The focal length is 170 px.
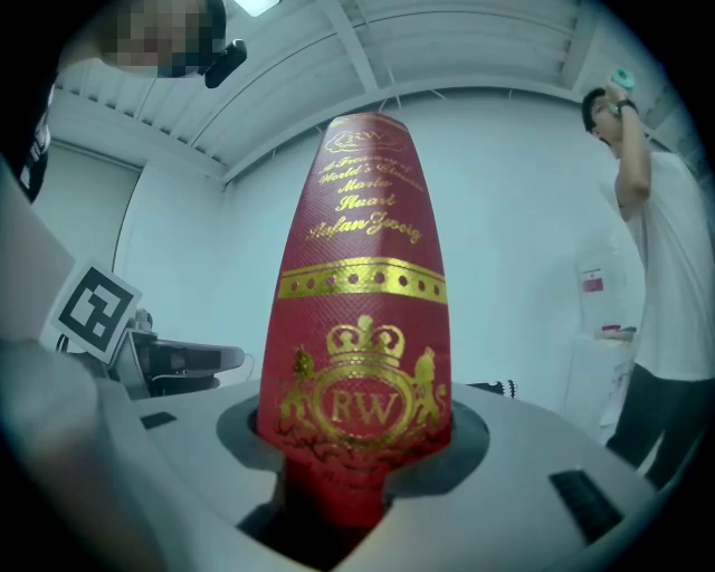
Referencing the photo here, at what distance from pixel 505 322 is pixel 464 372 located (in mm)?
327

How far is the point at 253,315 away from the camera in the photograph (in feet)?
4.105

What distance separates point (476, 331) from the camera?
72.2 centimetres

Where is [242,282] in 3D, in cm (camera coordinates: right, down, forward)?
(-99.4, -4.3, 132.2)

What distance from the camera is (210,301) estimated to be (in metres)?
1.395

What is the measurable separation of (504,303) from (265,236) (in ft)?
5.503

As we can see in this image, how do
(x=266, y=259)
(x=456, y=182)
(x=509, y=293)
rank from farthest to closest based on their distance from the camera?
(x=266, y=259)
(x=456, y=182)
(x=509, y=293)

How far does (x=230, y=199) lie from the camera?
1523mm

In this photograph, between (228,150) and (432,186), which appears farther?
(228,150)

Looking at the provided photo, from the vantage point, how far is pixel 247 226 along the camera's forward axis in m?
1.373

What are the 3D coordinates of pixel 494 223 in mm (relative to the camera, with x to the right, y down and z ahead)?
(735, -336, 722)

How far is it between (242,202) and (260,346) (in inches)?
56.30

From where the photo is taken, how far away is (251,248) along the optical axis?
1.317 m

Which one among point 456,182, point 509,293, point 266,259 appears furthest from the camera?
point 266,259

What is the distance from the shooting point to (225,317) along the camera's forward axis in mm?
1385

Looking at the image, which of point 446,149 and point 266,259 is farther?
point 266,259

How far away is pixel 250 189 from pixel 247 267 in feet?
2.807

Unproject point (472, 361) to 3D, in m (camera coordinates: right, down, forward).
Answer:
(0.582, 0.375, 0.713)

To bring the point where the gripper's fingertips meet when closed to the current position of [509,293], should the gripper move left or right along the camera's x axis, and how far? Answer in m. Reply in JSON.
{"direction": "right", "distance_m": 0.773}

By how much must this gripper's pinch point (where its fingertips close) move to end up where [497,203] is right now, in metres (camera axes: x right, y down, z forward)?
(0.787, -0.512, 0.608)

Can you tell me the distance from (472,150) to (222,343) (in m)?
2.585

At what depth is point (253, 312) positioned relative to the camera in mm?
1254

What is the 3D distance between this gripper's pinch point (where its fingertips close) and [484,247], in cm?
95.6

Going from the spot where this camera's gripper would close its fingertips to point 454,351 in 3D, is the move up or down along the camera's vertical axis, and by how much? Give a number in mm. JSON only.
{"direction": "down", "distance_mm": 272}

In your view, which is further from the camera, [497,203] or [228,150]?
[228,150]

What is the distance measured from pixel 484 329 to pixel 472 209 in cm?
63.6

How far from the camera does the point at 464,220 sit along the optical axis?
2.579 feet
